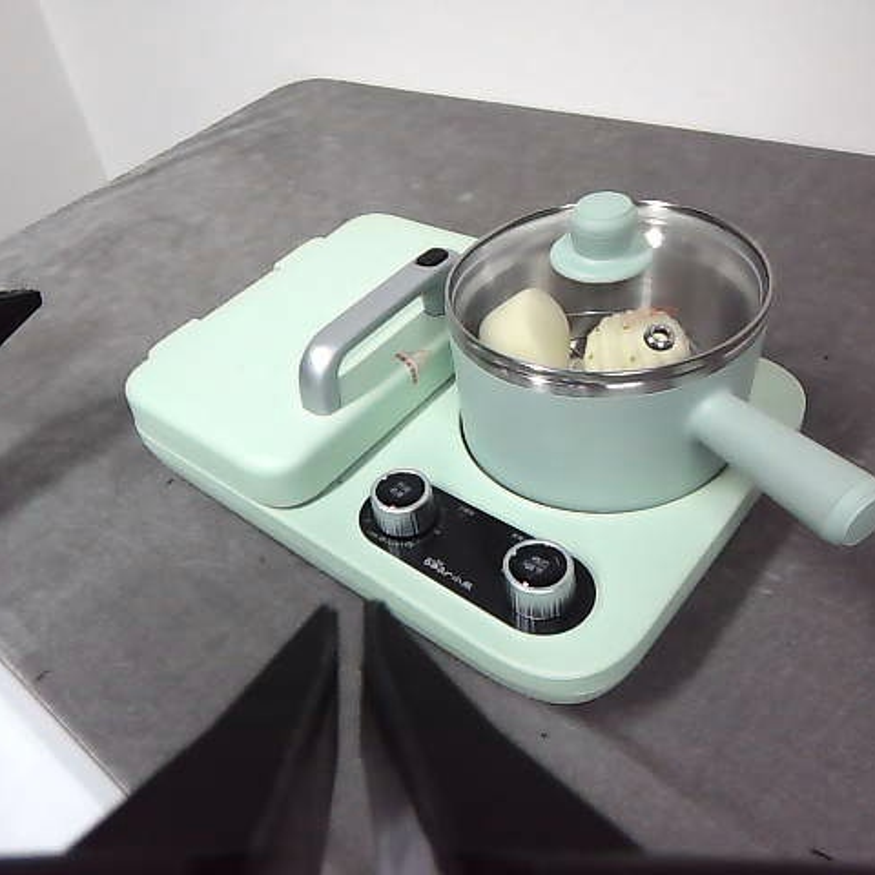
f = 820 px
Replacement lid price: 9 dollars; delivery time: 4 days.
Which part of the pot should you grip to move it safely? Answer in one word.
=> Handle
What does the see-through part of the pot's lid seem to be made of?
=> Clear glass
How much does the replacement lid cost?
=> 9 dollars
How wide is the green knob near (606, 228) where the fingers would close on it (metres)? Tell me briefly.
=> About 0.039 meters, judging by the image.
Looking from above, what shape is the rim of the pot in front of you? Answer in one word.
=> Round
How far off is the item near (606, 427) from the green knob near (606, 228) (metres)? Tell me briefly.
=> Best guess: 0.094 meters.
